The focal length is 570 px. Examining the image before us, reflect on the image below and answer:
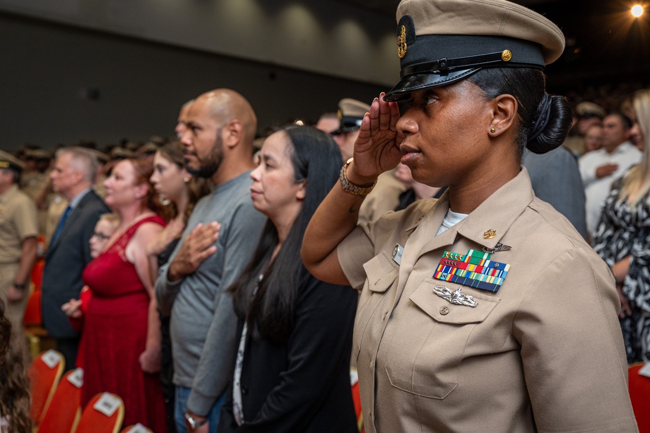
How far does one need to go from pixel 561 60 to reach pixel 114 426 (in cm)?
180

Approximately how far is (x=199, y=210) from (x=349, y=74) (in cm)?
1014

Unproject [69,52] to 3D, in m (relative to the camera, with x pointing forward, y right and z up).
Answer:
(9.20, -4.13, 2.65)

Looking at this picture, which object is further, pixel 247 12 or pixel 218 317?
pixel 247 12

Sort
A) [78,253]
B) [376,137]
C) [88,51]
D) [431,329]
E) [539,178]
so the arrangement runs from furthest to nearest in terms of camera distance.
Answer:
[88,51] > [78,253] > [539,178] > [376,137] > [431,329]

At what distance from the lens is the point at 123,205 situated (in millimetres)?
3250

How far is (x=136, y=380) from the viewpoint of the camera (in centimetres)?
287

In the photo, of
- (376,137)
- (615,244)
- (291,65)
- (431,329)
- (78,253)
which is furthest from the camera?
(291,65)

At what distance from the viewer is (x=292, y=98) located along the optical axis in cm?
1217

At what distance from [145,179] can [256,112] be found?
337 inches

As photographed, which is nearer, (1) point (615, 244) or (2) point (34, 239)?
(1) point (615, 244)

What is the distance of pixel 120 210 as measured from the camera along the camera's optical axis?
3.28m

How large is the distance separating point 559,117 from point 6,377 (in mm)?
1640

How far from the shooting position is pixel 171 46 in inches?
388

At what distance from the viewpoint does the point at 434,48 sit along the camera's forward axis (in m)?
1.02

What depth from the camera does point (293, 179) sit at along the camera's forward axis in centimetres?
189

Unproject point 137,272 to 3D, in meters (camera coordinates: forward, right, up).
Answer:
(2.93, -0.97, -0.29)

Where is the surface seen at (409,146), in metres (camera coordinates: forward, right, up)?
(1.04, 0.15, 0.13)

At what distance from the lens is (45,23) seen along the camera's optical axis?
8.68 metres

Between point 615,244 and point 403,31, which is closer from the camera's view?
point 403,31

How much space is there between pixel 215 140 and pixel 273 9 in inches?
348

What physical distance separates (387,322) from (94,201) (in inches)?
136

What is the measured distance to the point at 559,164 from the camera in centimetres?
204
